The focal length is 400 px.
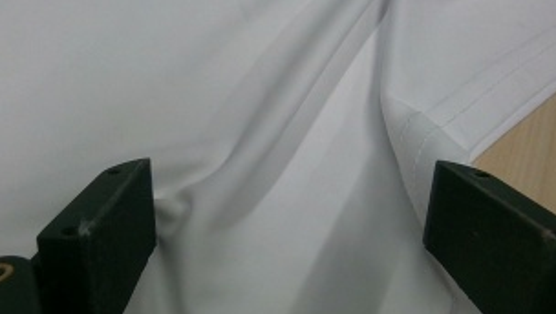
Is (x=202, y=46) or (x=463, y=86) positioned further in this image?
(x=463, y=86)

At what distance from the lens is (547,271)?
0.068 m

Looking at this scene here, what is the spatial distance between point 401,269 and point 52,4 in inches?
5.48

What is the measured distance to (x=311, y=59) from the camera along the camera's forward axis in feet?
0.484

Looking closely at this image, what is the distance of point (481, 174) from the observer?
9.0 centimetres

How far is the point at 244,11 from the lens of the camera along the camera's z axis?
0.485 ft

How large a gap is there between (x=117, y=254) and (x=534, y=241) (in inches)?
2.91

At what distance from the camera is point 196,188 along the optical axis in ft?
0.373

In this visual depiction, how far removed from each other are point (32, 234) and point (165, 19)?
0.082 m

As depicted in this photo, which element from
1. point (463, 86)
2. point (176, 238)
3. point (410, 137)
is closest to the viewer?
point (176, 238)

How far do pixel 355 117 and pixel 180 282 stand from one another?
0.081 m

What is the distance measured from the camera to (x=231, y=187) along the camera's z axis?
117 millimetres

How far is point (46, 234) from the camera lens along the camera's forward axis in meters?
0.062

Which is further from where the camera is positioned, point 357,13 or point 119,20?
point 357,13

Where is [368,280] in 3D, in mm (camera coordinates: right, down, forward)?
(26, 36, 117)

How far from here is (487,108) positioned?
0.537 ft

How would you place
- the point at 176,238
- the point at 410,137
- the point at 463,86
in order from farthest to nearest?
the point at 463,86
the point at 410,137
the point at 176,238

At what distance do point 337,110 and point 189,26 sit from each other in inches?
2.35

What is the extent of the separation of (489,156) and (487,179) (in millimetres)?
74

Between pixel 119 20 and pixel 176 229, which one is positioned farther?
pixel 119 20

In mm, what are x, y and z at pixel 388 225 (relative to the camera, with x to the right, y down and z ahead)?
(35, 22, 127)

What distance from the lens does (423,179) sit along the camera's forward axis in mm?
122

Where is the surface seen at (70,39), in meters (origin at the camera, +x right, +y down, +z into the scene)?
(-0.066, -0.037, 0.122)
